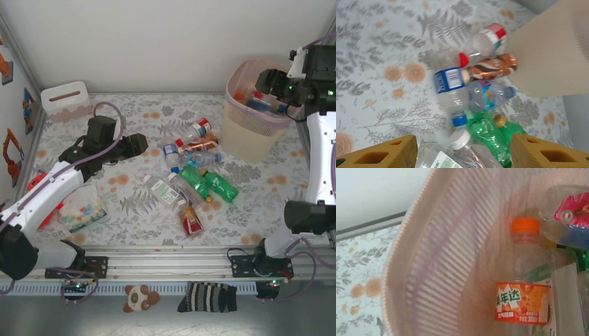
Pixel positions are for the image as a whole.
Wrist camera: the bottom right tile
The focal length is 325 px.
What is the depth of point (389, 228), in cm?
66.5
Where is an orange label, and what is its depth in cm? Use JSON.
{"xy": [525, 293], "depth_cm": 32.5}
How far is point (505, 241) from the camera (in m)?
0.352
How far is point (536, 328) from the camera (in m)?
0.346
